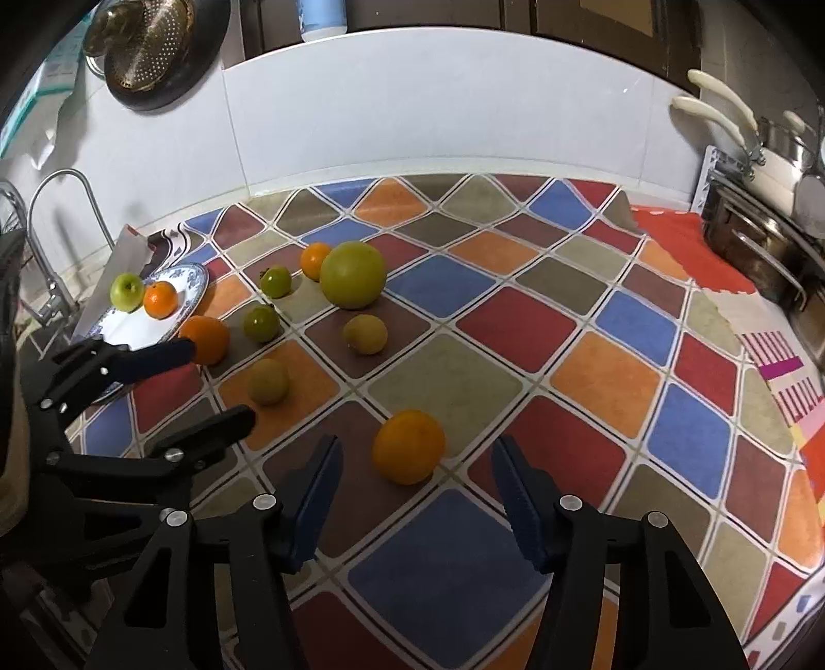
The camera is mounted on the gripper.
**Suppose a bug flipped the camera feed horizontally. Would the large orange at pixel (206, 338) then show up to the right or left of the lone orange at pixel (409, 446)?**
right

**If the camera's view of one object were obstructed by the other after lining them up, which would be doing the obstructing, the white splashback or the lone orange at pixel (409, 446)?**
the lone orange

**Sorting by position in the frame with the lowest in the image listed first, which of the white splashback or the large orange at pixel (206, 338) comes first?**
the large orange

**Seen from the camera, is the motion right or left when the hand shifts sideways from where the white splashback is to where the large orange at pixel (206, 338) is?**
left

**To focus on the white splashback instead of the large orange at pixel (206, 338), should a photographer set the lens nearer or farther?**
farther

